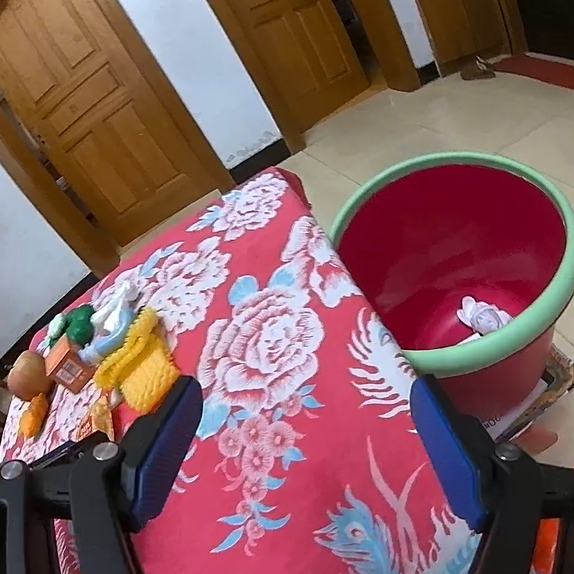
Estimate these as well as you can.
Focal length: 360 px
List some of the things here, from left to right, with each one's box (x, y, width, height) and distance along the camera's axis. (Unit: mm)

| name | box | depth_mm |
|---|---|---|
| brown round fruit | [6, 351, 45, 50] | 343 |
| small orange object | [19, 394, 30, 44] | 317 |
| small orange object | [45, 334, 50, 60] | 327 |
| green plastic object | [64, 304, 31, 44] | 403 |

